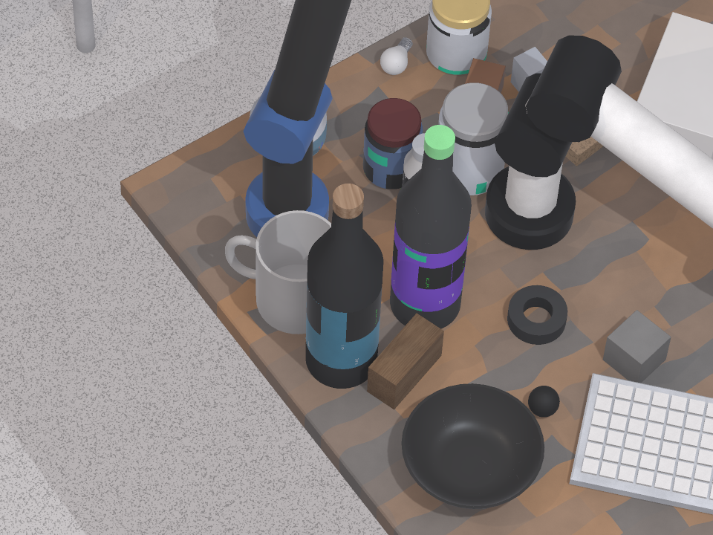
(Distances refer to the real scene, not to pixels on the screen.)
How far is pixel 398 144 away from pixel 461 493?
1.285 ft

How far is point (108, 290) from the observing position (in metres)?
3.891

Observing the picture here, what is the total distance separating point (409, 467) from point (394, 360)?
0.121 m

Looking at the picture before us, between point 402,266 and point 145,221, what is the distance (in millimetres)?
331

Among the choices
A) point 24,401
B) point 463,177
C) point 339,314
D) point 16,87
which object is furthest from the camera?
point 16,87

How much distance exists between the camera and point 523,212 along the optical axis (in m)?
2.991

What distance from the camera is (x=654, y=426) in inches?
113.42

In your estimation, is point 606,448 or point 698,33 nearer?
point 606,448

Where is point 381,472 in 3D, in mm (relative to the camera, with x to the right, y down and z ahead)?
(26, 210, 2863)

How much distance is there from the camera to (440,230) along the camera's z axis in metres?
2.798

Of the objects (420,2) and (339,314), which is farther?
(420,2)

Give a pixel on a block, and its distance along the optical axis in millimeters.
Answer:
[405, 361], 2878 millimeters

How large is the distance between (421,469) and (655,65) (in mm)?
544

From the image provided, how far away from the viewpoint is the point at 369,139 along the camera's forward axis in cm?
299.8

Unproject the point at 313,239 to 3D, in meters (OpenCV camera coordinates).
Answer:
(-0.045, -0.029, 2.947)

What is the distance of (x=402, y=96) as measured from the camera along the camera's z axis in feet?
10.247

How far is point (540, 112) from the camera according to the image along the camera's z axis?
110.84 inches

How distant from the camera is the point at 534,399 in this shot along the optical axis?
9.456 ft
